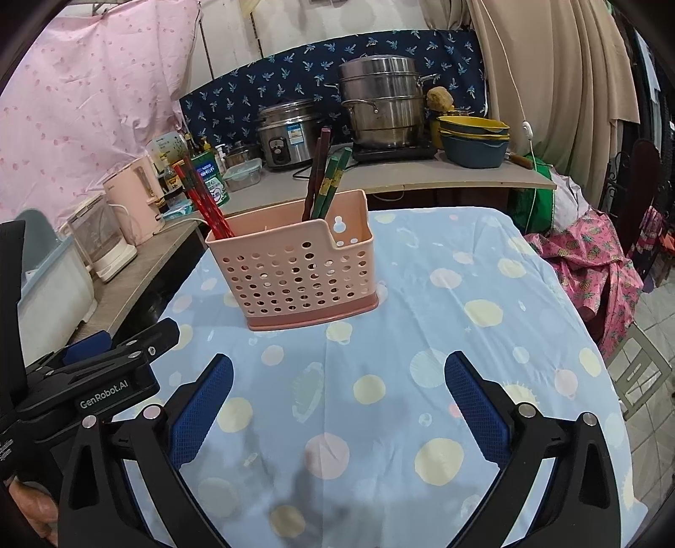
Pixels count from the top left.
The surface at (290, 475) lies at roughly 20 centimeters from the camera.
The segment joining the pink perforated utensil holder at (295, 270) and the blue spotted tablecloth at (422, 337) has a length of 17 centimeters.
Seen from the camera, the blue spotted tablecloth at (422, 337) lies at a depth of 30 centimeters.
The distance from the camera to the pink perforated utensil holder at (295, 270) is 29 centimeters.
